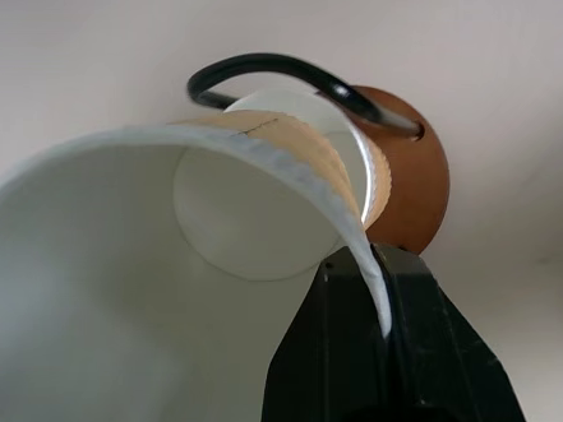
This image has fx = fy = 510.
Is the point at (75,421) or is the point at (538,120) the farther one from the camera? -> The point at (538,120)
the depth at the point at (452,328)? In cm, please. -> ~6.5cm
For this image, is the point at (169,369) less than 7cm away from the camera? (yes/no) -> No
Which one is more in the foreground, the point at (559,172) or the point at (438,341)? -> The point at (438,341)
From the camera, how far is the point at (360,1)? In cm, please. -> ~27.3cm
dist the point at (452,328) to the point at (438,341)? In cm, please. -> ~0.3cm
